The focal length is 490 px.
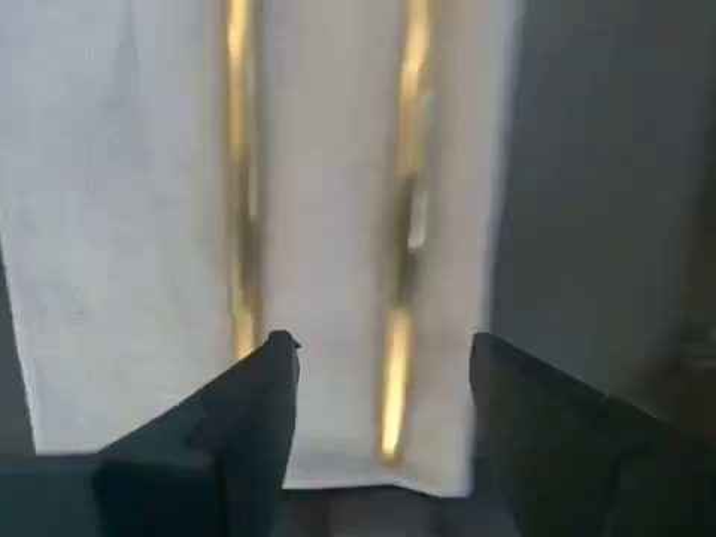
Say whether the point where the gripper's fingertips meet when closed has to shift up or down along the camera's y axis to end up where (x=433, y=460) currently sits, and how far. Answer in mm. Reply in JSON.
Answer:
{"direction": "down", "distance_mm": 37}

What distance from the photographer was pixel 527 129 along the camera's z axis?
0.113m

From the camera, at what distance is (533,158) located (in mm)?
116

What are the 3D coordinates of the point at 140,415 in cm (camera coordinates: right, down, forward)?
(-6.0, 4.1, 13.2)

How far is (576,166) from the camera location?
11.7 centimetres

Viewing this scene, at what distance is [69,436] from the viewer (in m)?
0.134

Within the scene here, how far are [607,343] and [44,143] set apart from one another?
152mm

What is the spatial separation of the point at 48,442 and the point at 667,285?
0.578 ft

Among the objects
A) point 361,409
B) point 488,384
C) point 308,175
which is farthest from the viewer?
point 361,409

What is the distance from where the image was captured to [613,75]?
0.110 meters

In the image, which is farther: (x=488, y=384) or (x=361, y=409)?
(x=361, y=409)

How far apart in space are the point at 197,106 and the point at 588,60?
0.088 meters

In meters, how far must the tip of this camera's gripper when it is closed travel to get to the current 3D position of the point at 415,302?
0.021

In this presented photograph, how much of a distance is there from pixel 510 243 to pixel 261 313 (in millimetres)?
66

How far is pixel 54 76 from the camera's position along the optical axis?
104 mm

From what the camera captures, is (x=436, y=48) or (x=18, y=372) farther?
(x=18, y=372)

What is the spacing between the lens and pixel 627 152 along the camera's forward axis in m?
0.116

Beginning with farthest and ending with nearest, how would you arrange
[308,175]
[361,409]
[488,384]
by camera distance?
[361,409] > [308,175] > [488,384]

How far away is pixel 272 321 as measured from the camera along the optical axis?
0.412ft

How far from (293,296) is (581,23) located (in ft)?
0.298

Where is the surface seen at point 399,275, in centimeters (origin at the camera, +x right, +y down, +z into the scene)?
(1.0, 0.2, 12.3)

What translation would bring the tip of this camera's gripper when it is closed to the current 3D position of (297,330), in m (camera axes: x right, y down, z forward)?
(-0.024, -0.003, 0.017)

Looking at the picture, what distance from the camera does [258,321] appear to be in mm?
125

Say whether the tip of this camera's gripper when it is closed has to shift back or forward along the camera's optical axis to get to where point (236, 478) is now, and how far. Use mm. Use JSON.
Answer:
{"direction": "back", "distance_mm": 50}

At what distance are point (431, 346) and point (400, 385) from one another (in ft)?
0.046

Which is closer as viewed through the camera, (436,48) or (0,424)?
(436,48)

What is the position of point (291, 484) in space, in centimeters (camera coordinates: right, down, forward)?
(-2.0, 6.3, 14.0)
